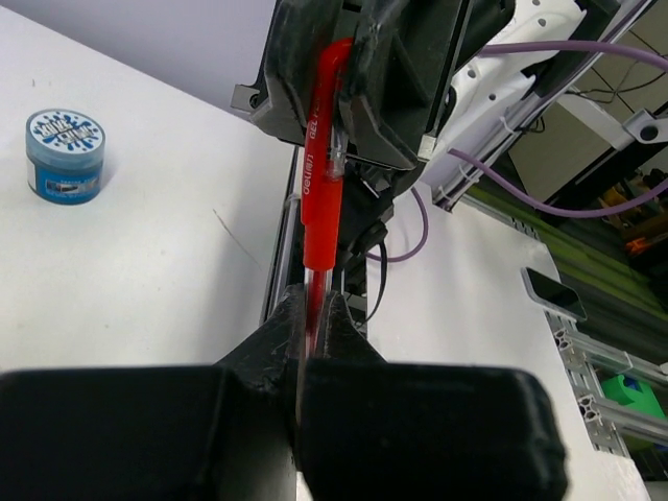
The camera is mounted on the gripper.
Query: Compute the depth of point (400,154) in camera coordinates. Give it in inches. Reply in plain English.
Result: The distance from the camera to point (400,154) is 5 inches.
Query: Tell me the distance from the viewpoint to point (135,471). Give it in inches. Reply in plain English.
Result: The camera is separated from point (135,471) by 1 inch.
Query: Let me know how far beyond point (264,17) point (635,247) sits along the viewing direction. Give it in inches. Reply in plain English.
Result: The depth of point (635,247) exceeds that of point (264,17) by 125 inches.
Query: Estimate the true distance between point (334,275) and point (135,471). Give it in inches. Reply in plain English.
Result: The vector from point (334,275) to point (135,471) has a length of 19 inches.
